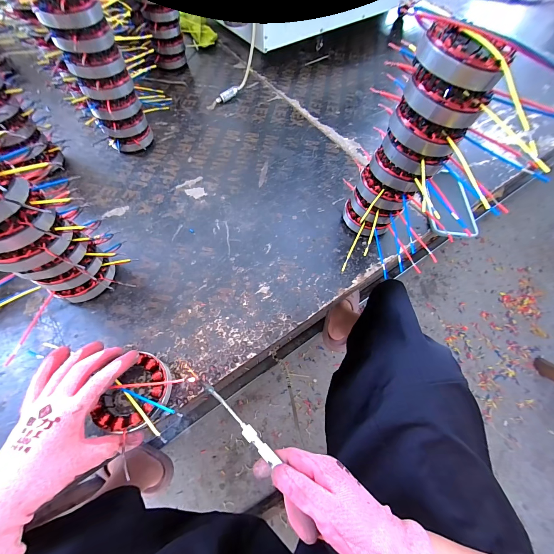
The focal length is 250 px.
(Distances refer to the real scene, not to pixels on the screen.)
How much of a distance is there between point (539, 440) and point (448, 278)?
0.585 m

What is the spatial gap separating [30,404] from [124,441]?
3.99 inches

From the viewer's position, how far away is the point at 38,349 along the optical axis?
1.121ft

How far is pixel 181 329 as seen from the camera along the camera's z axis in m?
0.362

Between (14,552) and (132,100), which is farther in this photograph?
(132,100)

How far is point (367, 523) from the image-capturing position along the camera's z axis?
0.688ft

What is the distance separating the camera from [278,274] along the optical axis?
41.2 cm

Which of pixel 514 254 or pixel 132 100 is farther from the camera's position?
pixel 514 254

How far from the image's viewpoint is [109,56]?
1.367ft

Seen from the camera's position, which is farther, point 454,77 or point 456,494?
point 456,494

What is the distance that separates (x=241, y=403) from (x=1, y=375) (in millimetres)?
601

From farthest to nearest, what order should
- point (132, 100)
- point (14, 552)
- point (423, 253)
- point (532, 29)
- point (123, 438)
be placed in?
point (532, 29), point (423, 253), point (132, 100), point (123, 438), point (14, 552)

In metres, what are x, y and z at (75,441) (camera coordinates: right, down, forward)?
(-0.196, 0.160, 0.244)

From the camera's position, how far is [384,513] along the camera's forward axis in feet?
0.737

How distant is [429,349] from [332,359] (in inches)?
22.71

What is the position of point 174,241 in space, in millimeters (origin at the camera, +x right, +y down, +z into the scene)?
(-177, -62, 432)

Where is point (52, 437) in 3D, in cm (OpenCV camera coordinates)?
(-20.6, 14.7, 22.9)

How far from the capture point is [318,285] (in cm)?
40.3

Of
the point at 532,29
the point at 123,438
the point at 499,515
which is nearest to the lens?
the point at 123,438

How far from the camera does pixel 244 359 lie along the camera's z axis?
345 millimetres

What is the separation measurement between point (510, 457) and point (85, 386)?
1.125 meters

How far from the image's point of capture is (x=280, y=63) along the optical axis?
0.734 meters

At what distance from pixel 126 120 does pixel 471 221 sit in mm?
679
